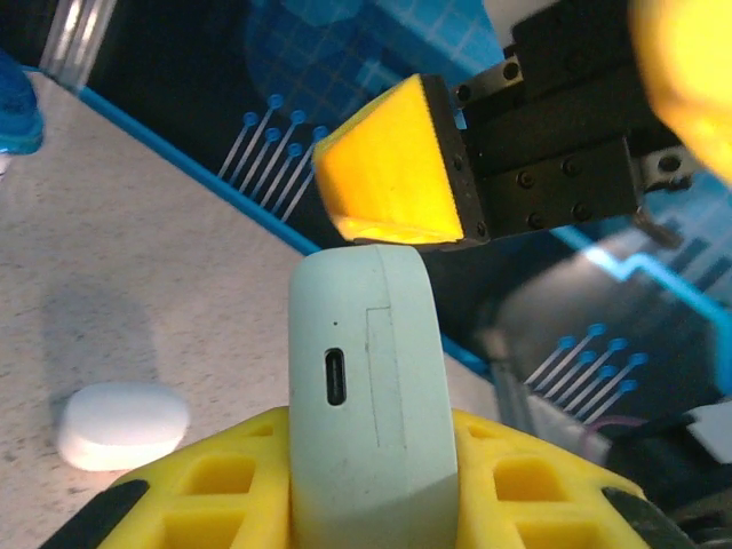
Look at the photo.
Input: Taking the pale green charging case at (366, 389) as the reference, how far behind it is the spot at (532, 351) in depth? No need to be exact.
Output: 0.57 metres, approximately.
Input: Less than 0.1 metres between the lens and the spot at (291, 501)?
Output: Yep
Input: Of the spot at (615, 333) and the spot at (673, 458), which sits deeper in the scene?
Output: The spot at (615, 333), by depth.
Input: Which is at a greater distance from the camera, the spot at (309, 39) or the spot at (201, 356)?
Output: The more distant is the spot at (309, 39).
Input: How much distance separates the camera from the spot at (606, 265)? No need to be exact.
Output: Approximately 0.58 metres.
